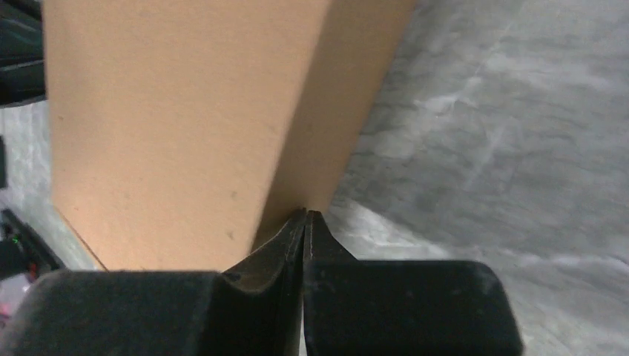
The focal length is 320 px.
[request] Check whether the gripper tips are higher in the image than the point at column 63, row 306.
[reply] yes
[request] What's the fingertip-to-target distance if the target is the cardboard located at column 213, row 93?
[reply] 2.6 inches
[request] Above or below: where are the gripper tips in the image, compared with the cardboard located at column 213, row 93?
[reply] below
